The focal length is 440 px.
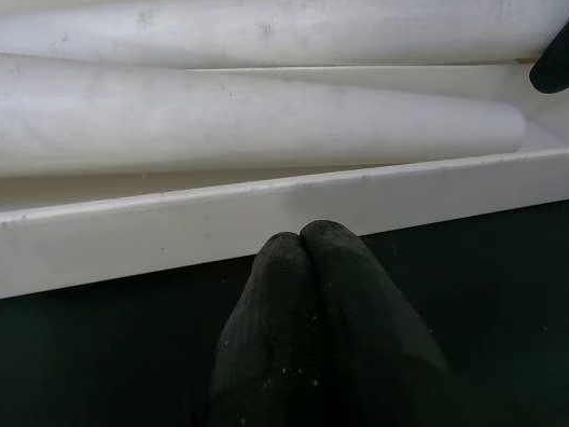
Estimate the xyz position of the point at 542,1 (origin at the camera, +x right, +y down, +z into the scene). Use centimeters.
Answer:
(10.6, -8.7, 17.9)

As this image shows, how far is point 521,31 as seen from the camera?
0.185m

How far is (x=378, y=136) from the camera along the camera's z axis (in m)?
0.170

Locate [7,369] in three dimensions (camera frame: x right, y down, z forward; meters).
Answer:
(-0.092, 0.052, 0.145)

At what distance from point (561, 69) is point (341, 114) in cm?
10.5

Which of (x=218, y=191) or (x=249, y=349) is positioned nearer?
(x=249, y=349)

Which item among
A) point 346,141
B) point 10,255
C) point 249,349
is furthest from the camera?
point 346,141

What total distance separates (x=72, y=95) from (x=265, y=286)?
96mm

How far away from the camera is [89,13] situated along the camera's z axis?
6.28 inches

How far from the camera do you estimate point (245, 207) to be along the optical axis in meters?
0.129

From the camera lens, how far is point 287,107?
0.153 metres

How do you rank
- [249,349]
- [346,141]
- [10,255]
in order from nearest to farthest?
[249,349] < [10,255] < [346,141]

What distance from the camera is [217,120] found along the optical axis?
145 millimetres

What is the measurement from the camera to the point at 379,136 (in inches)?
6.70

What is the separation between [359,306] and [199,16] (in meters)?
0.140

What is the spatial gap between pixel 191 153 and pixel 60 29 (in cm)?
6.6

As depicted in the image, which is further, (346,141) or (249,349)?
(346,141)

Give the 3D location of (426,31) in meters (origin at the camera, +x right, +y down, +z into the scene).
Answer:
(0.060, -0.077, 0.184)

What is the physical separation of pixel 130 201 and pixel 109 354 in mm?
60

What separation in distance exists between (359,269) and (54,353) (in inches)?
4.67

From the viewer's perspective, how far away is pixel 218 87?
0.480 ft

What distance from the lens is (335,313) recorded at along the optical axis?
0.068 metres

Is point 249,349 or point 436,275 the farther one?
point 436,275
